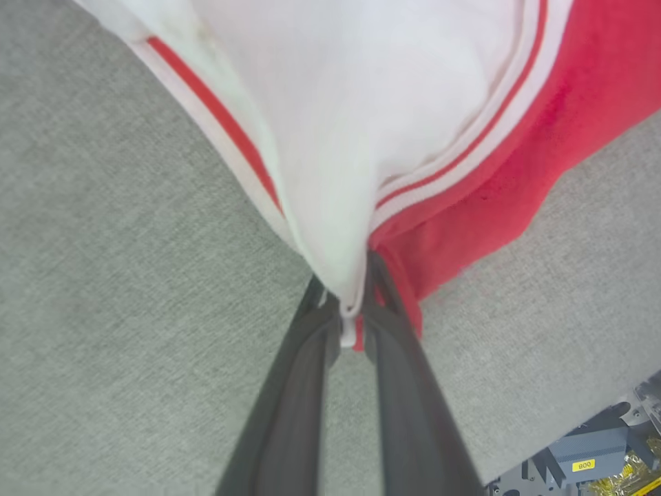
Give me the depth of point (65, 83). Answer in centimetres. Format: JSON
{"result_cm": 10.7}
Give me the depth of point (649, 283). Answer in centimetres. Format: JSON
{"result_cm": 12.5}
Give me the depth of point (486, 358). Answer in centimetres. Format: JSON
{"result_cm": 13.6}
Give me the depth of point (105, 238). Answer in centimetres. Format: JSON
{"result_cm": 12.0}
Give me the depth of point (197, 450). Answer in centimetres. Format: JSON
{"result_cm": 14.8}
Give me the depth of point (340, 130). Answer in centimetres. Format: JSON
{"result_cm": 9.7}
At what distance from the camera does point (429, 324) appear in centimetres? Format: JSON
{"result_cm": 12.9}
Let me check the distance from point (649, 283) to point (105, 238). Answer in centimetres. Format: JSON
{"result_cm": 21.0}
